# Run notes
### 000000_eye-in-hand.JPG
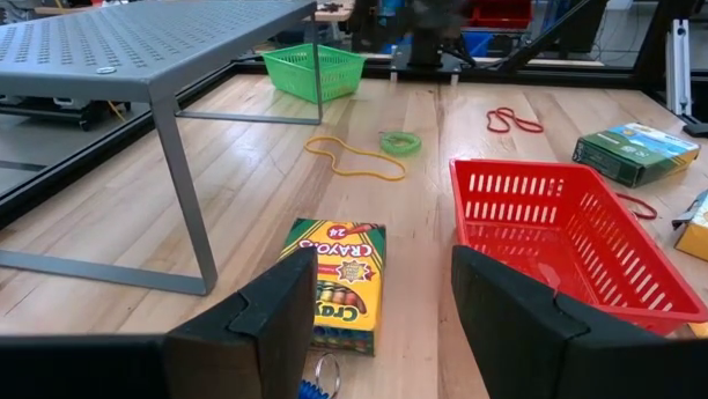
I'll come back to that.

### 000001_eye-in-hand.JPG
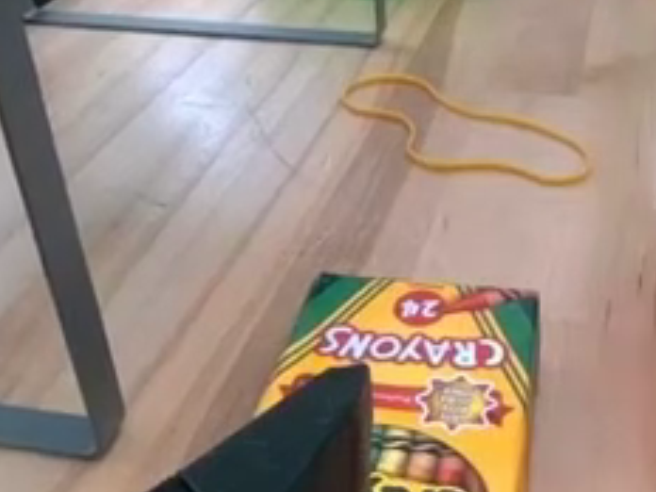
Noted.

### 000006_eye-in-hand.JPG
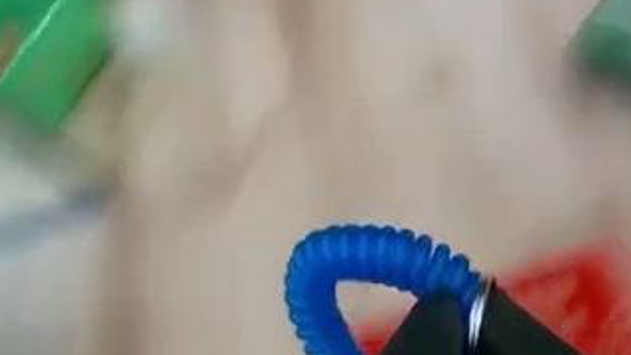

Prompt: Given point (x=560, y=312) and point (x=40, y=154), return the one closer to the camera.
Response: point (x=560, y=312)

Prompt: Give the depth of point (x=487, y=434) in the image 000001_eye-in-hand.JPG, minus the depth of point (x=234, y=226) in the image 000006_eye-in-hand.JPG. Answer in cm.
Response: -13.3

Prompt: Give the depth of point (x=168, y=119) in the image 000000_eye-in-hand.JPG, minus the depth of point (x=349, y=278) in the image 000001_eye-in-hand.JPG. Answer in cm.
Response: -9.8

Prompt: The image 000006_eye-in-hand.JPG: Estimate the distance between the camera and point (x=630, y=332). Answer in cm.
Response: 20.7

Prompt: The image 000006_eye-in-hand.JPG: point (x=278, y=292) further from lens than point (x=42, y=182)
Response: No

